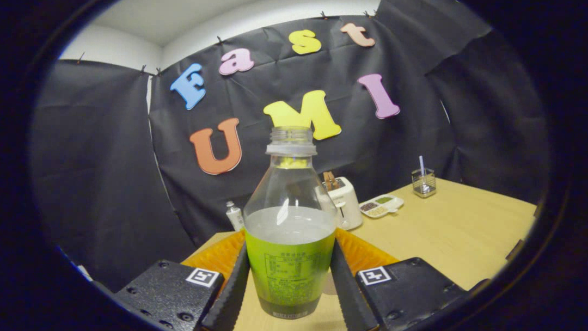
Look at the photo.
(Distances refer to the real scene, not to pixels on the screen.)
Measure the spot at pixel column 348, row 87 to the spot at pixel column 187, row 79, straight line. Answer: 102.8cm
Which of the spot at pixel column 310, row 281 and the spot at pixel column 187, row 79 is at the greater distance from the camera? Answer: The spot at pixel column 187, row 79
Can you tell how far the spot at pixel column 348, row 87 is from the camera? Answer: 81.8cm
